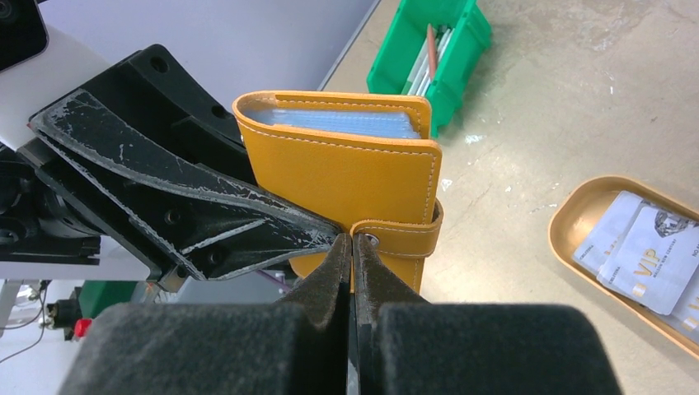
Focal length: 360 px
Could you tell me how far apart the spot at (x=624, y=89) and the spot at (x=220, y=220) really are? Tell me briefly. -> Just about 436mm.
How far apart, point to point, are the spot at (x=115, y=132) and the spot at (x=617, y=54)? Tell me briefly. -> It comes to 481mm.
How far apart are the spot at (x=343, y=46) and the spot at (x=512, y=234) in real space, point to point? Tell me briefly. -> Approximately 509mm.
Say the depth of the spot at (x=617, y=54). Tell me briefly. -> The camera is 393mm from the spot at (x=617, y=54).
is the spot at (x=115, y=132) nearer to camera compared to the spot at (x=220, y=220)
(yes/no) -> Yes.
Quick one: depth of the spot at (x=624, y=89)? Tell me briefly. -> Roughly 383mm.
